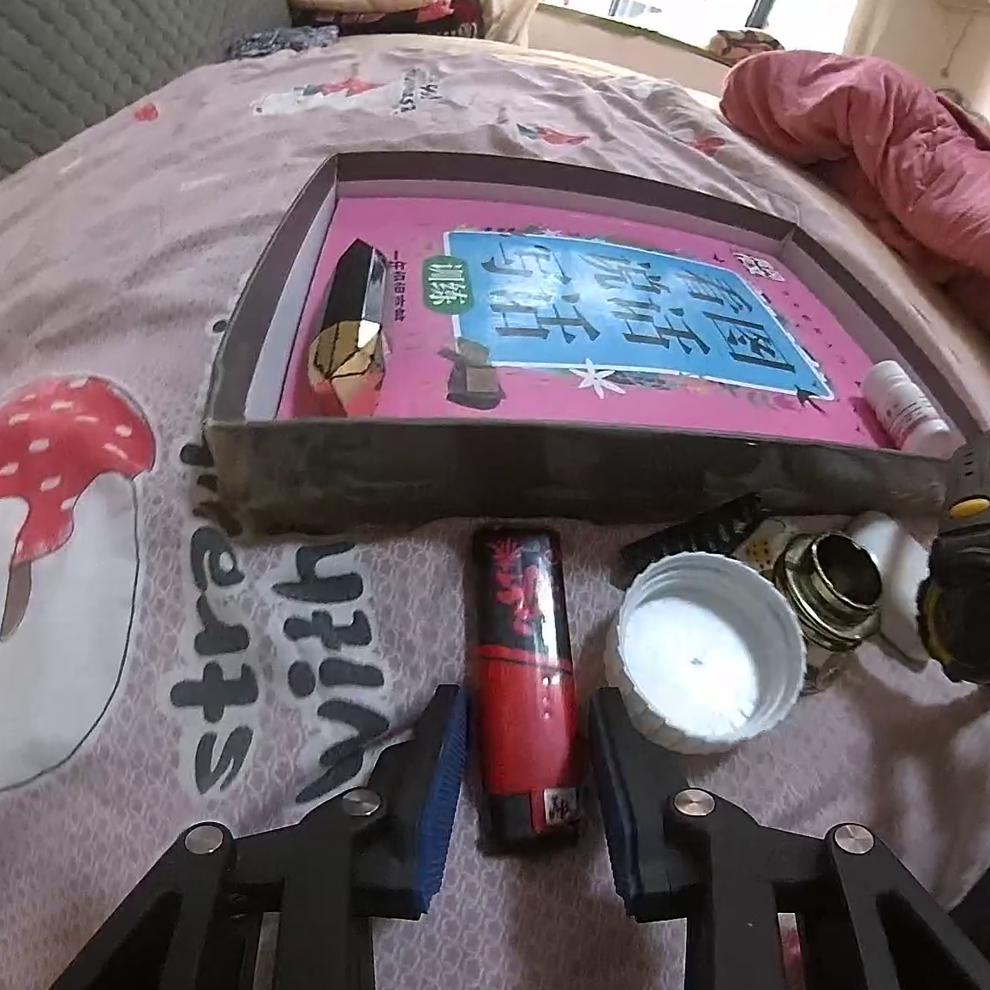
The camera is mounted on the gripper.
- Is the red-and-black lighter too wide for a 5 centimeters grip?
a) Yes
b) No
- b
- In terms of the image's left and right, which way does the small white bottle go to reach the black-and-gold faceted tube?
a) right
b) left
- b
- Which way does the white cap at (706, 653) need to move relative to the camera to reach the small white bottle, farther or closer?
a) farther
b) closer
- a
- In relation to the black comb, is the shallow dark box at (543, 484) right or left in the image?
a) left
b) right
- a
- For a robot that picked up the white cap at (706, 653), which way would it carry it to reach the shallow dark box at (543, 484), left or right in the frame?
a) right
b) left
- b
- Vertically in the image, from the black-and-gold faceted tube to the white cap at (706, 653): up or down?
a) up
b) down
- b
